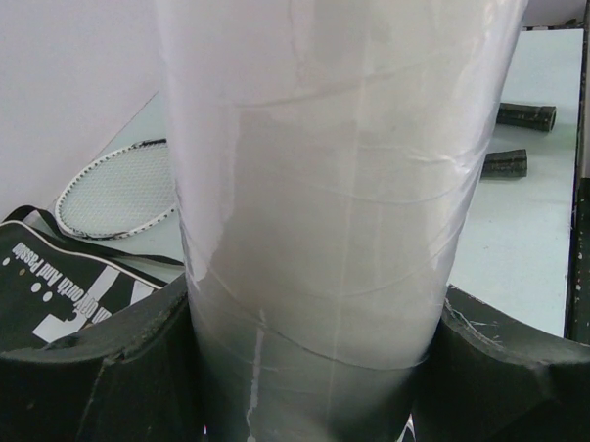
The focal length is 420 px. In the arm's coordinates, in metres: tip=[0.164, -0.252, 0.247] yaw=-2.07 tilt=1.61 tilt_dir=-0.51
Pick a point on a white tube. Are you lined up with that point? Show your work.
White tube: pixel (336, 69)
Where the gripper would land if lowered straight down: (397, 431)
Error right in the picture ≈ 0.029 m (as if seen from straight overhead; perspective puts the point's pixel left of the landing spot)
Error up in the picture ≈ -0.037 m (as if seen from straight overhead; perspective puts the point's pixel above the landing spot)
Picture right, in the arm's axes = (cos(yaw), sin(yaw)) = (cos(-2.07), sin(-2.07)) = (-0.479, -0.878)
Picture up, in the arm's axes = (-sin(yaw), cos(yaw)) = (0.878, -0.479)
Move = error right * picture right + error up * picture up = 0.029 * (-0.479, -0.878) + (-0.037) * (0.878, -0.479) = (-0.046, -0.008) m
New position = tip + move = (0.164, -0.252) + (-0.046, -0.008) = (0.118, -0.260) m
Distance to move = sqrt((-0.046)^2 + (-0.008)^2) = 0.047 m
Lined up (within 0.02 m)? 0.047 >= 0.02, so no
